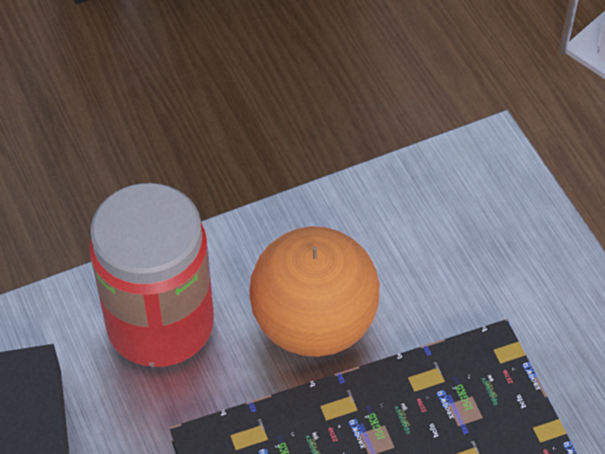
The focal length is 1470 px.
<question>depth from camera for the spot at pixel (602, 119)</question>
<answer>2.16 meters</answer>
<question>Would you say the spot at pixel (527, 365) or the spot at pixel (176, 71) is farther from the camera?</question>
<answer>The spot at pixel (176, 71)</answer>
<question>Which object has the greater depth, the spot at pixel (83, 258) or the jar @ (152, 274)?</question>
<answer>The spot at pixel (83, 258)</answer>
